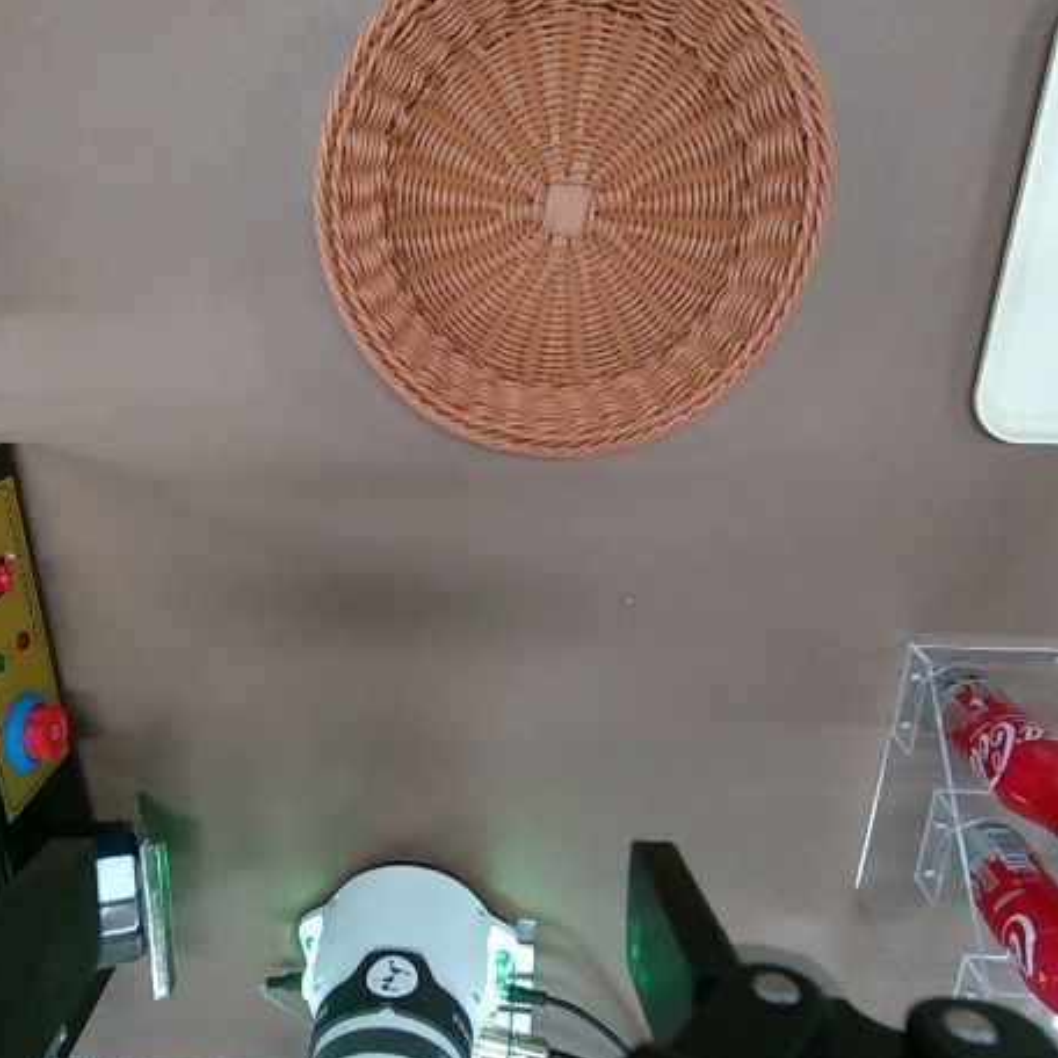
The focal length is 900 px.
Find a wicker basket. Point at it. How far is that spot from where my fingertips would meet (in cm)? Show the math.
Where the fingertips would meet: pixel (371, 854), depth ≈ 16.3 cm
Wicker basket: pixel (574, 189), depth ≈ 55.0 cm
Ahead = object depth - fingertip depth = 55.0 - 16.3 = 38.7 cm
Right of the fingertips ≈ 9.6 cm
Down from the fingertips ≈ -28.4 cm
Straight-line distance = √(ahead² + right² + down²) = √(38.7² + 9.6² + (-28.4)²) = 49.0 cm
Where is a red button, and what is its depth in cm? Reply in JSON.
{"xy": [47, 727], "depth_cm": 65.4}
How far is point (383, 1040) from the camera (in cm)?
59.8
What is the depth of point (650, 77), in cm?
52.5
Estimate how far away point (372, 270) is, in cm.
55.6
